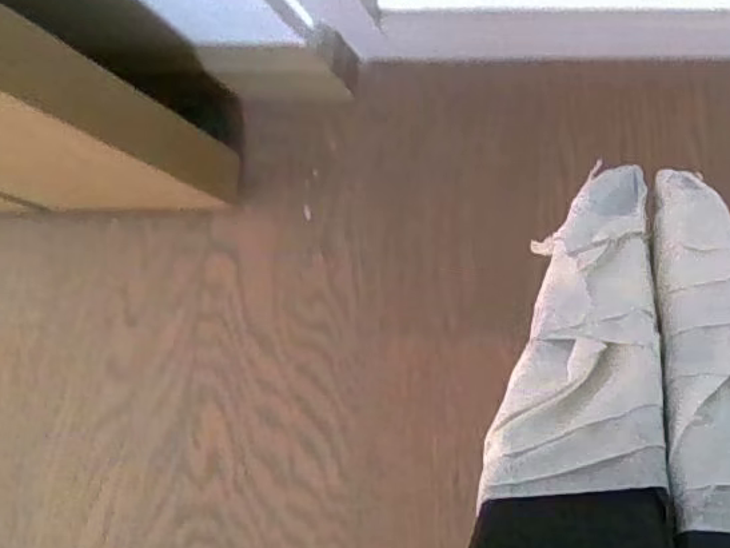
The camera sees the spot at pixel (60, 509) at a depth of 29.1 in.
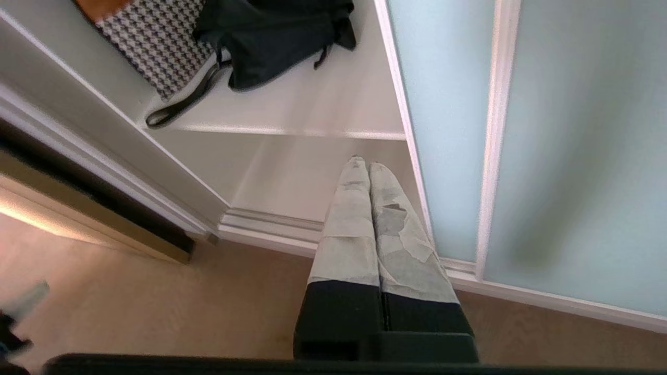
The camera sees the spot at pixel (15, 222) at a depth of 67.8 in.
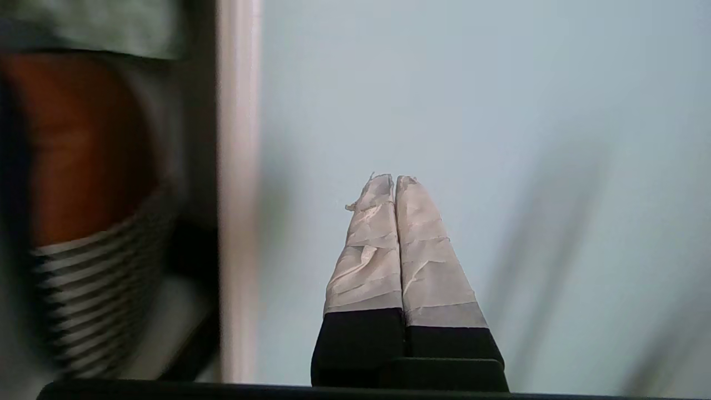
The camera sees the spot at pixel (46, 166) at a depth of 15.0 in.
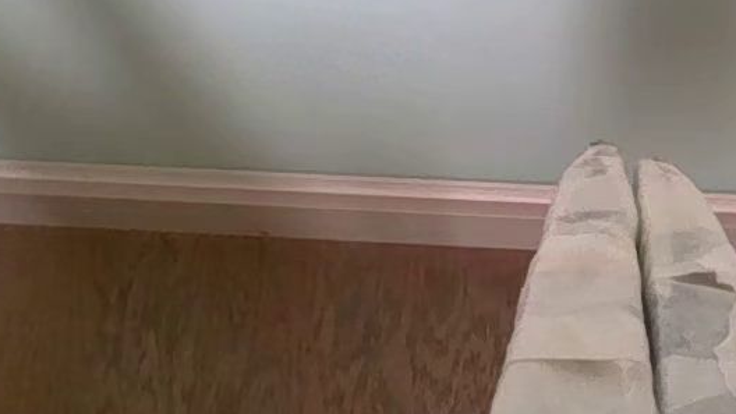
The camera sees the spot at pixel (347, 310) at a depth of 30.0 in.
